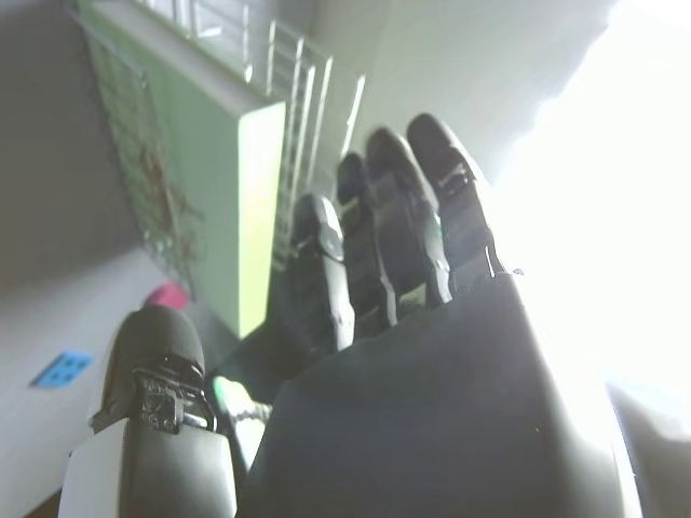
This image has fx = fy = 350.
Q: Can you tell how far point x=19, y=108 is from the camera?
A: 213 mm
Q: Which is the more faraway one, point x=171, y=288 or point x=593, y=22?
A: Point x=171, y=288
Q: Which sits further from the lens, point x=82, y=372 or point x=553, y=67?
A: Point x=82, y=372
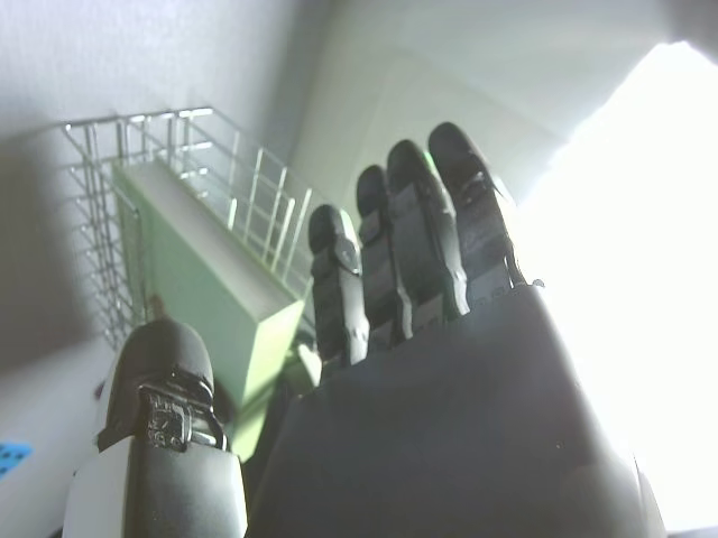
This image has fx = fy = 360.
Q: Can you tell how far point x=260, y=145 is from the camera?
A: 390 mm
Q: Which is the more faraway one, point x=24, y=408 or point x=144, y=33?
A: Point x=24, y=408
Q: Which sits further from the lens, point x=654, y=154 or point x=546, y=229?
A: Point x=546, y=229
